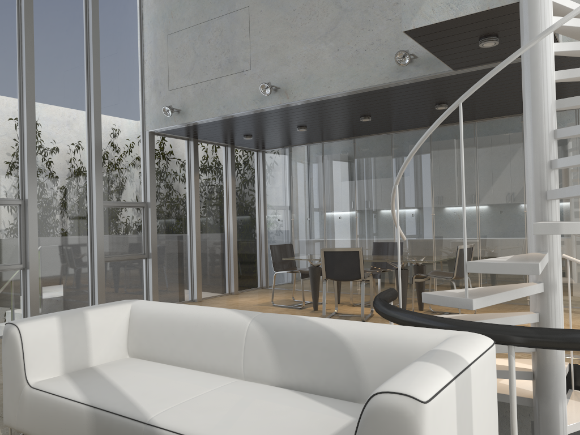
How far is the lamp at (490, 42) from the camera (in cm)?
412.5
